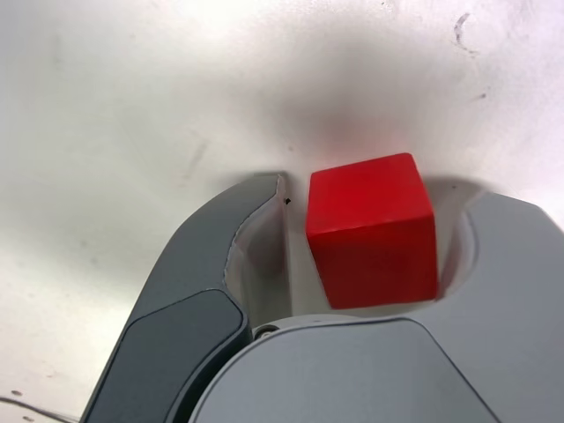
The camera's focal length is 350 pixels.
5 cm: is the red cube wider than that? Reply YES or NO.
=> NO
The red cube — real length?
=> 5.4 cm
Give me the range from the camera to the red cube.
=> 10.5 cm
